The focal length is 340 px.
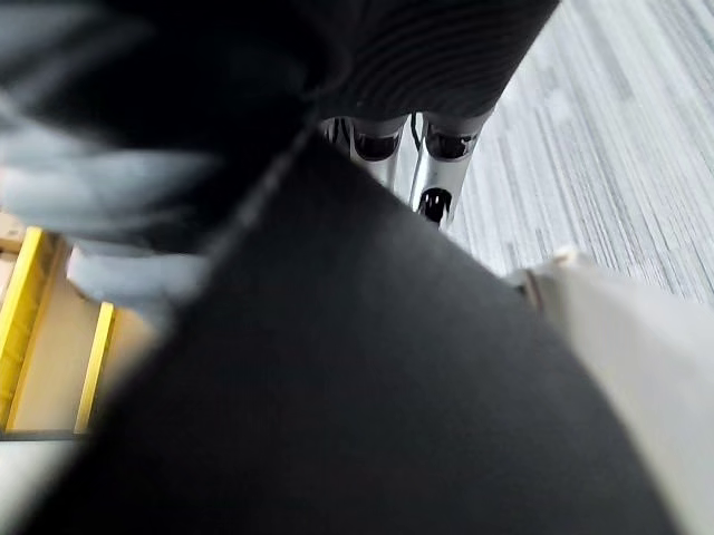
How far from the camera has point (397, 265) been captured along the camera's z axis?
70 mm

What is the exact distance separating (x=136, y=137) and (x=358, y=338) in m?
0.046

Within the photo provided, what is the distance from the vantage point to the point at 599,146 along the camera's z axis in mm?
548

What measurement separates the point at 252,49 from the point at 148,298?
0.157 feet

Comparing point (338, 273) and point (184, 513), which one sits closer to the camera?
point (184, 513)

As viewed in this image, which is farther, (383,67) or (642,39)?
(642,39)

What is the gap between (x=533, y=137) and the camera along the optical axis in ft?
2.163

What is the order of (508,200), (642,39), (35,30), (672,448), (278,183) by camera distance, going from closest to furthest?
1. (35,30)
2. (278,183)
3. (672,448)
4. (642,39)
5. (508,200)

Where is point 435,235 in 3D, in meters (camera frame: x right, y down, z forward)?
(0.021, -0.010, 0.077)

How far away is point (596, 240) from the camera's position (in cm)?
53.7

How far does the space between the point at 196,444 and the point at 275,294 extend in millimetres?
27

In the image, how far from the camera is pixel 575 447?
0.062 m

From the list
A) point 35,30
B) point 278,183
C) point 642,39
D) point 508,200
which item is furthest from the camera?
point 508,200

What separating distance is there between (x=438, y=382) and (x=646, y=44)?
2.414 feet

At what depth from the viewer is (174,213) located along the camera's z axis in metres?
0.057

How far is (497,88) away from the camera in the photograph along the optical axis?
0.077 meters

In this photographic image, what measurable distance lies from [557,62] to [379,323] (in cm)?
81.0

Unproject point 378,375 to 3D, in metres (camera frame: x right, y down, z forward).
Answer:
(0.006, 0.017, 0.059)

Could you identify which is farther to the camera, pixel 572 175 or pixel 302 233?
pixel 572 175

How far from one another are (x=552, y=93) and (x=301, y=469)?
0.805 metres

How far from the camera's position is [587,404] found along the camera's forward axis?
69mm

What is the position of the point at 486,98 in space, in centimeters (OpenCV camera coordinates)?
(3.3, -4.3, 7.9)

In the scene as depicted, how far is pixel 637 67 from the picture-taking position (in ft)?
1.675
